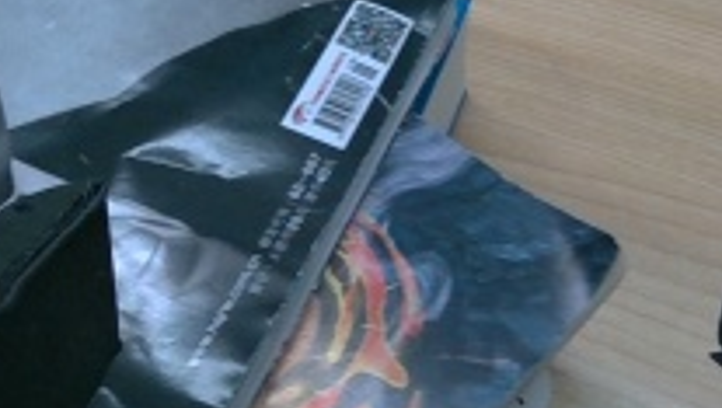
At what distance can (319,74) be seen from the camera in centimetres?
16.4

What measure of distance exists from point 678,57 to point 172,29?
14.9 cm

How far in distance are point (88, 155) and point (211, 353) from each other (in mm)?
55

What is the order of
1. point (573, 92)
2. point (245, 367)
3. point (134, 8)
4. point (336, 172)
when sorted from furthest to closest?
point (573, 92) > point (134, 8) > point (336, 172) > point (245, 367)

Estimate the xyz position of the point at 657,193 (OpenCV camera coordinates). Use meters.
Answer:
(0.080, -0.003, 0.206)

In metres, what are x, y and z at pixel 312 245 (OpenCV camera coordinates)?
(-0.009, 0.008, 0.144)

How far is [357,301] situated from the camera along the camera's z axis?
14.4 cm

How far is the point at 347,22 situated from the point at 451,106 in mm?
51

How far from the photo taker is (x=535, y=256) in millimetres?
144

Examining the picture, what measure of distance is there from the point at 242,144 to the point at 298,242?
0.03m

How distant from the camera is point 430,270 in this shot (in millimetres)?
145

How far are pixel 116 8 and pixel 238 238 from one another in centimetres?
7.5

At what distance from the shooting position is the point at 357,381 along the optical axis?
13.6cm

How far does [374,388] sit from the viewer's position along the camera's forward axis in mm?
135

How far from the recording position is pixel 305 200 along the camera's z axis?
0.15 m

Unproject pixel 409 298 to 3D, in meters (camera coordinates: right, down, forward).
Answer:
(0.009, 0.017, 0.143)

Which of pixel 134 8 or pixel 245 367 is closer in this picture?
pixel 245 367

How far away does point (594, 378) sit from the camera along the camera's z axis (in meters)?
0.18

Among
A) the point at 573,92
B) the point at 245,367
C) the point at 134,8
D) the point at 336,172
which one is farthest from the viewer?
the point at 573,92

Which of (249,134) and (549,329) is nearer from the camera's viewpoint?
(549,329)

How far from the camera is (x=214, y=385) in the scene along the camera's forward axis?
0.13m

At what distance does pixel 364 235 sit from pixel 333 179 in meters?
0.01

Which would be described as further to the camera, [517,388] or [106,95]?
[106,95]
